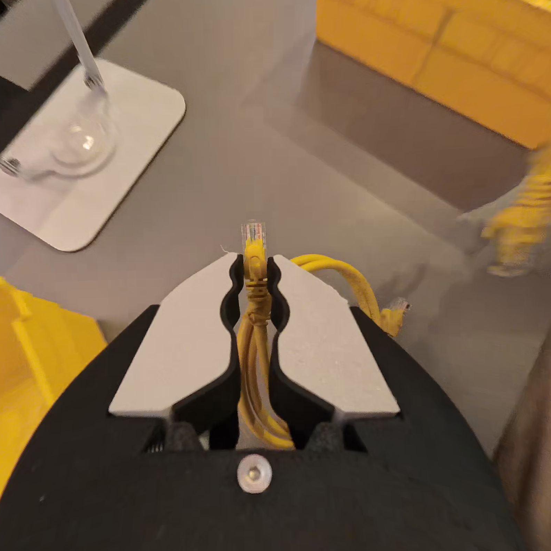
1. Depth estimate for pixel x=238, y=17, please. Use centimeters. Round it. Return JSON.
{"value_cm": 36}
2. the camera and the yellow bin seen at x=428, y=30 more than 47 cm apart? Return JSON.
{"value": false}
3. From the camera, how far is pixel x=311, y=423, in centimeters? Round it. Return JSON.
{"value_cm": 7}
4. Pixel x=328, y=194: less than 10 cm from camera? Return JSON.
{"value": false}
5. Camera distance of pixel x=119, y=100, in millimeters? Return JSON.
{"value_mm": 327}
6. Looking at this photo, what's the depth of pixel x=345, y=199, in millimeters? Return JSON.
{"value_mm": 287}
